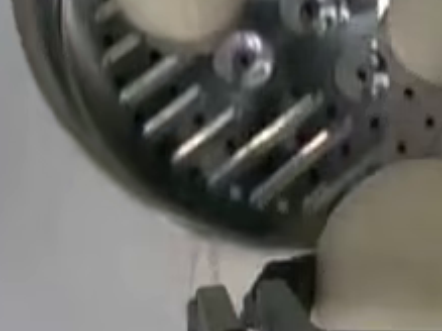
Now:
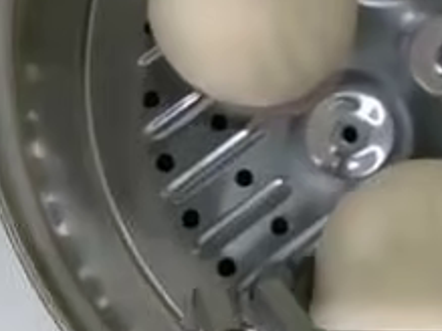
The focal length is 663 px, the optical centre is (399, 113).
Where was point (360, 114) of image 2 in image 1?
[249, 46]
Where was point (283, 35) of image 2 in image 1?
out of view
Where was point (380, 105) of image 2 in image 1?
[262, 41]
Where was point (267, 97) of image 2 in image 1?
[189, 34]
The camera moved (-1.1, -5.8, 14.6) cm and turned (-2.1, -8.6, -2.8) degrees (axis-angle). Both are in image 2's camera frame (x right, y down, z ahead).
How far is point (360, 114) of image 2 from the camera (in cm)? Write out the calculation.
Match in image 1: (249, 46)
Lens distortion: small
Without the rotation = (249, 46) rotated by (2.1, 8.6, 2.8) degrees = (354, 18)
Parallax in y = 18 - 114 = -96 px
Pixels from centre = 18 - 113 = -95 px
Depth = (focal length * move down - pixels from centre * move ahead) / parallax = (663 * (-5.8) - (-95) * 14.6) / (-96) = (-3845.4 - (-1387)) / (-96) = -2458.4 / (-96) = 25.6 cm
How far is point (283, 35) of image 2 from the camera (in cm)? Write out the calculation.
Match in image 1: out of view, so can't triangulate
Depth: about 22.8 cm
